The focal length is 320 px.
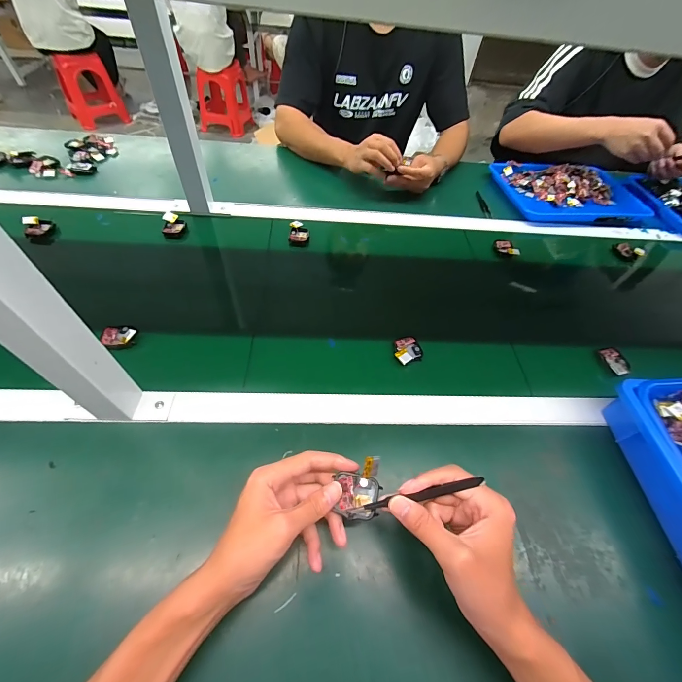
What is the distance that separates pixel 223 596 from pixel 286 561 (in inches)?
3.43

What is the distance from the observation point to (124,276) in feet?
2.364

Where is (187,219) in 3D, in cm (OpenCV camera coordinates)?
(-31.1, -24.6, 65.2)

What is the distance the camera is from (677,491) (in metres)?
0.346

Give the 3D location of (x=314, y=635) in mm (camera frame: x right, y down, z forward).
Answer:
(-24, 268, 293)

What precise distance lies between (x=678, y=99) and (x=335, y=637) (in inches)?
56.77

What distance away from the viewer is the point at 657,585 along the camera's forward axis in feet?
1.119

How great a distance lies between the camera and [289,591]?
1.015ft

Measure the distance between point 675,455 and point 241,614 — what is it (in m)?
0.480

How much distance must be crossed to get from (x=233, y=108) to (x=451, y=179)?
2.160 m

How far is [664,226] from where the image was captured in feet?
2.559

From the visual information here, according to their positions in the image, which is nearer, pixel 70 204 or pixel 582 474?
pixel 582 474

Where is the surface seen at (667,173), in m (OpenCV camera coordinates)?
(0.810, -0.415, 0.801)

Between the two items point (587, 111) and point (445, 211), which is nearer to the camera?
point (445, 211)

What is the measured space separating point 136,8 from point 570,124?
34.66 inches

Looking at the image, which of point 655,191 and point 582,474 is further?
point 655,191

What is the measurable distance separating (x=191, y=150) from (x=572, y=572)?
789 millimetres

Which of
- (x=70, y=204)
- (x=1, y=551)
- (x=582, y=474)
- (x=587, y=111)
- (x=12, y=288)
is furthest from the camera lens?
(x=587, y=111)

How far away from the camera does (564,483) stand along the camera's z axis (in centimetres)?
40.6

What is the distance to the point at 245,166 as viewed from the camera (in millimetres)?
780

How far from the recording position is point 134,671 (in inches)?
8.86

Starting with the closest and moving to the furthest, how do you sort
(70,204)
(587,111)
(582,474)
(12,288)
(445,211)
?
(12,288), (582,474), (70,204), (445,211), (587,111)

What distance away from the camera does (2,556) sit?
1.001ft
